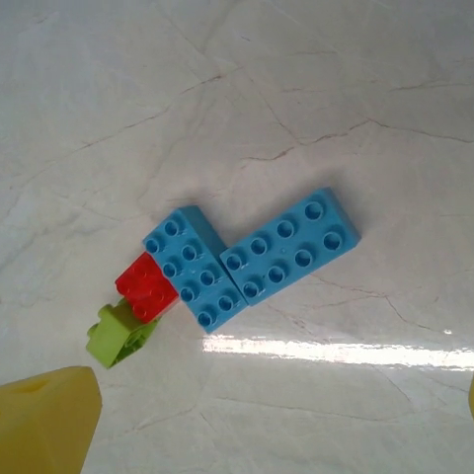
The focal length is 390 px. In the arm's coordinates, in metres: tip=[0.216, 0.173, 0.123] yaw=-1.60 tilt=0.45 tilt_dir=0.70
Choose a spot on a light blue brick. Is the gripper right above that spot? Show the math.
Light blue brick: at (311, 234)
Going straight down, the gripper lands at: (350, 280)
Error right in the picture ≈ -0.016 m
Error up in the picture ≈ 0.026 m
Picture right, in the arm's axes = (cos(yaw), sin(yaw)) = (cos(-1.60), sin(-1.60)) = (-0.029, -1.000)
Picture up, in the arm's axes = (-sin(yaw), cos(yaw)) = (1.000, -0.029)
Move = error right × picture right + error up × picture up = -0.016 × (-0.029, -1.000) + 0.026 × (1.000, -0.029) = (0.026, 0.015) m
New position = tip + move = (0.216, 0.173) + (0.026, 0.015) = (0.242, 0.188) m
Distance to move = √(0.026² + 0.015²) = 0.030 m
Lined up (within 0.02 m)? 0.030 ≥ 0.02, so no
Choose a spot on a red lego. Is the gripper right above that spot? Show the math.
Red lego: at (148, 291)
Going straight down, the gripper lands at: (350, 280)
Error right in the picture ≈ -0.110 m
Error up in the picture ≈ -0.009 m
Picture right, in the arm's axes = (cos(yaw), sin(yaw)) = (cos(-1.60), sin(-1.60)) = (-0.029, -1.000)
Picture up, in the arm's axes = (-sin(yaw), cos(yaw)) = (1.000, -0.029)
Move = error right × picture right + error up × picture up = -0.110 × (-0.029, -1.000) + (-0.009) × (1.000, -0.029) = (-0.006, 0.110) m
New position = tip + move = (0.216, 0.173) + (-0.006, 0.110) = (0.210, 0.283) m
Distance to move = √((-0.006)² + 0.110²) = 0.110 m
Lined up (within 0.02 m)? 0.110 ≥ 0.02, so no
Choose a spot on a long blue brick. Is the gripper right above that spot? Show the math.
Long blue brick: at (186, 247)
Going straight down, the gripper lands at: (350, 280)
Error right in the picture ≈ -0.081 m
Error up in the picture ≈ 0.018 m
Picture right, in the arm's axes = (cos(yaw), sin(yaw)) = (cos(-1.60), sin(-1.60)) = (-0.029, -1.000)
Picture up, in the arm's axes = (-sin(yaw), cos(yaw)) = (1.000, -0.029)
Move = error right × picture right + error up × picture up = -0.081 × (-0.029, -1.000) + 0.018 × (1.000, -0.029) = (0.020, 0.080) m
New position = tip + move = (0.216, 0.173) + (0.020, 0.080) = (0.236, 0.253) m
Distance to move = √(0.020² + 0.080²) = 0.082 m
Lined up (within 0.02 m)? 0.082 ≥ 0.02, so no
